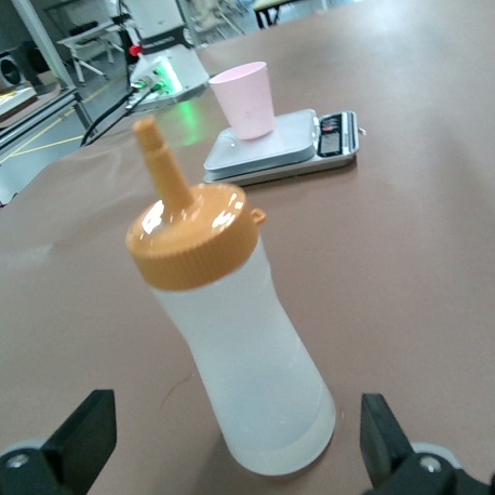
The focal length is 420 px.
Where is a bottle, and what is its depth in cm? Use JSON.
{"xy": [196, 248], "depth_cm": 15.2}
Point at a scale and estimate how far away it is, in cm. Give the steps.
Location: (306, 144)
Endpoints: (205, 161), (357, 131)
Span in pixels = √((357 − 205)² + (161 − 131)²) = 155 px
True span ≈ 20.0 cm
Depth = focal length × true span / span in pixels = 420 × 20.0 / 155 = 54.2 cm
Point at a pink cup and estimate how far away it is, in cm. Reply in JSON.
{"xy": [241, 90], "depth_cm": 51.8}
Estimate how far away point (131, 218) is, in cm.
56.5
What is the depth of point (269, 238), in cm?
43.4
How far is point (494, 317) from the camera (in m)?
0.282
